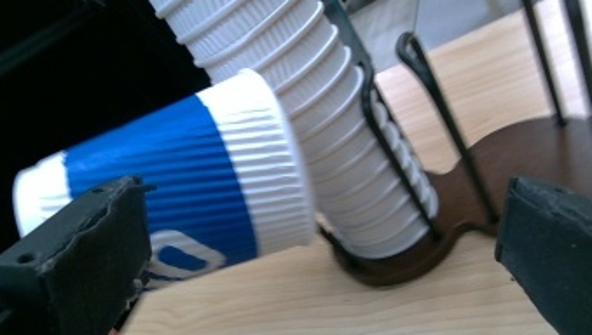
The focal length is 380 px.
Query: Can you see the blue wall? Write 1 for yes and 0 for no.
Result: 0
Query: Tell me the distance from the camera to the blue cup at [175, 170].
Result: 12.5 centimetres.
